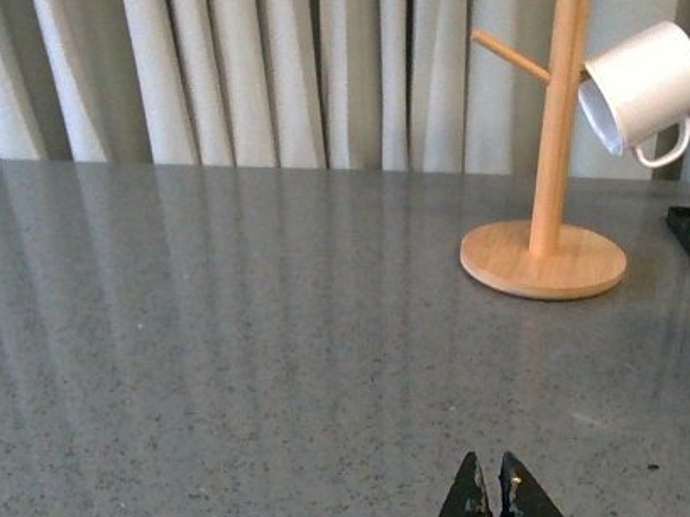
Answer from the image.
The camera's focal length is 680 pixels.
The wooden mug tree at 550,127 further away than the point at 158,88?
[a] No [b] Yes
a
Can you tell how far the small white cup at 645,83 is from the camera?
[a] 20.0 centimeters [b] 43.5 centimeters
b
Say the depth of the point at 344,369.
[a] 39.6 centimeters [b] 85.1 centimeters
a
